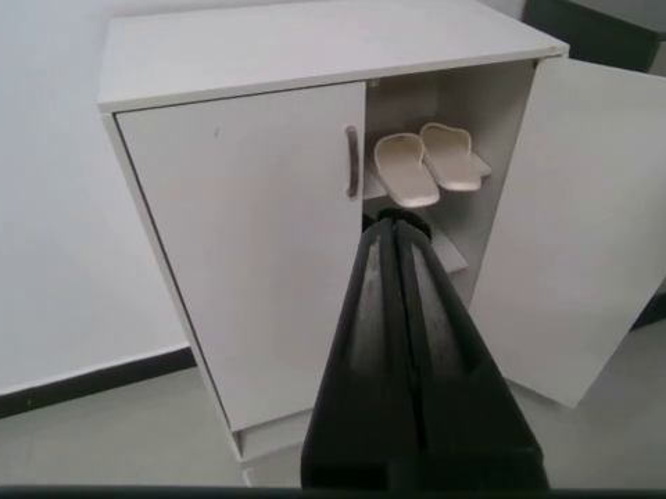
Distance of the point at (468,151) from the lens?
79.0cm.
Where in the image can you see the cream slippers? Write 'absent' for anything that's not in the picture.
(430,158)
